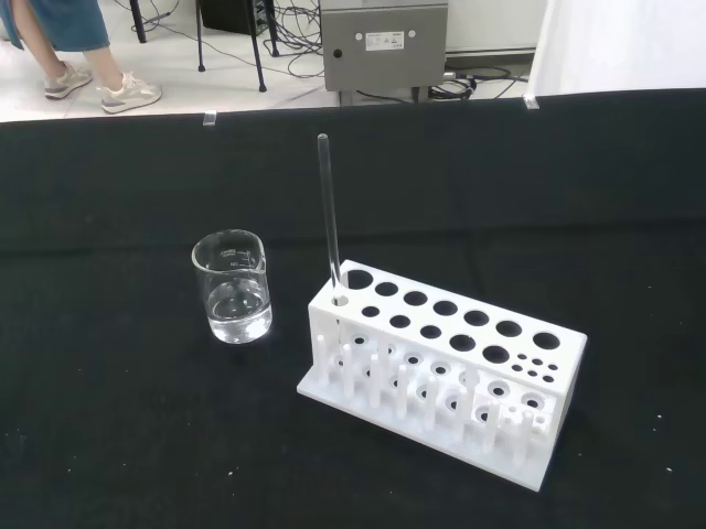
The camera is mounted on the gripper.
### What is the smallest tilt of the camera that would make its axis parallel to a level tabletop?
about 40 deg

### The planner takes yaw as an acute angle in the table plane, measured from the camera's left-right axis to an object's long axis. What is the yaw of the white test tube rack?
about 27 deg

